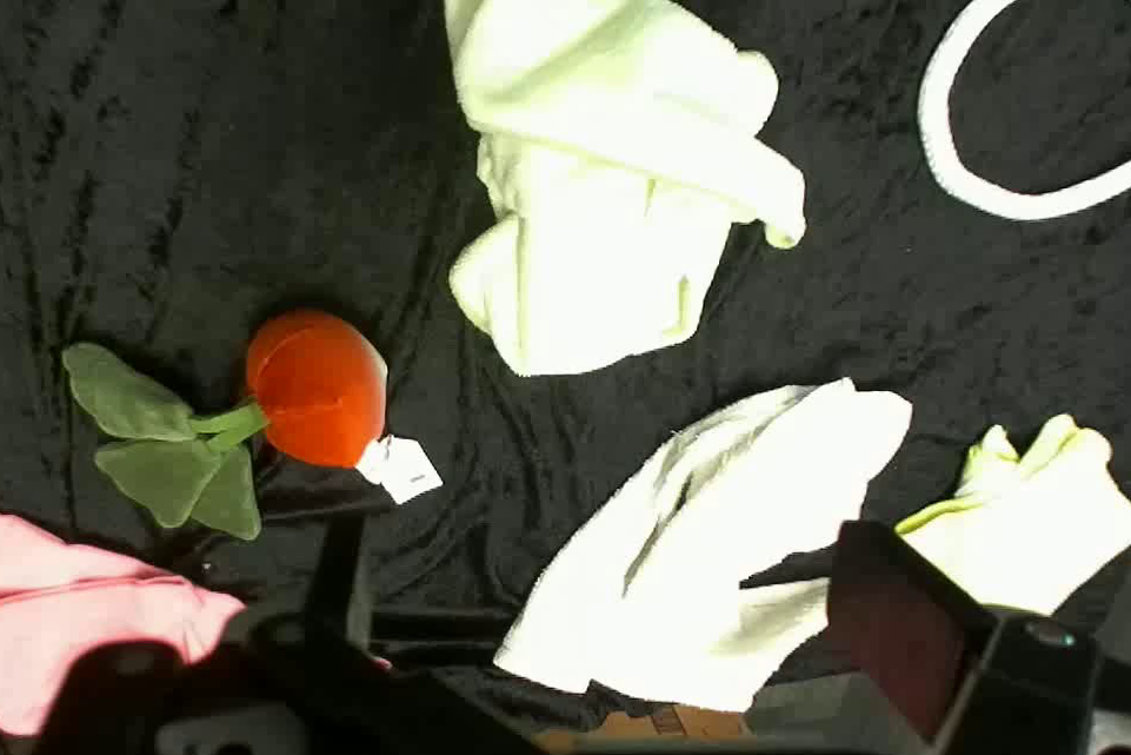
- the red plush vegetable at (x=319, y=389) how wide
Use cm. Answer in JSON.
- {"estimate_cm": 7.3}
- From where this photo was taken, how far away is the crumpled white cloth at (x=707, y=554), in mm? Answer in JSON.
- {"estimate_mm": 583}
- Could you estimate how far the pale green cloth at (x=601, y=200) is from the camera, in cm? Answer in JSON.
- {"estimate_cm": 42.5}
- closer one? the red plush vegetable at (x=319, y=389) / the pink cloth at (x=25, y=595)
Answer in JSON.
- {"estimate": "red plush vegetable"}
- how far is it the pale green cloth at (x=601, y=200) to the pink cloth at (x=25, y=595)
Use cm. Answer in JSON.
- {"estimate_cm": 42.0}
